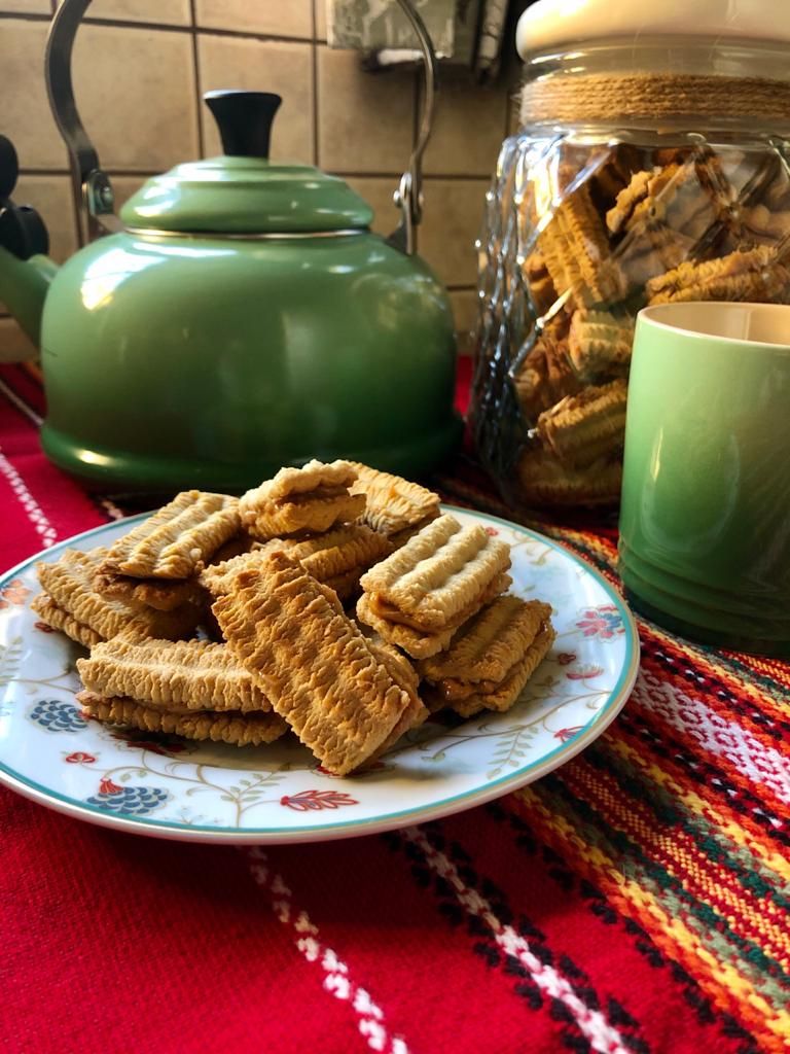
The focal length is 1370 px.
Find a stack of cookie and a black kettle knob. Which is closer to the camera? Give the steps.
Stack of cookie: pixel (296, 618), depth: about 45.2 cm
Black kettle knob: pixel (244, 120), depth: about 63.8 cm
Comparison: 45.2 < 63.8
Closer to the camera: stack of cookie
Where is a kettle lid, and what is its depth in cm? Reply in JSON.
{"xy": [246, 183], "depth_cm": 62.3}
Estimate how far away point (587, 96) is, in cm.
57.0
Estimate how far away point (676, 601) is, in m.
0.532
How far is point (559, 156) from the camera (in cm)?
58.0
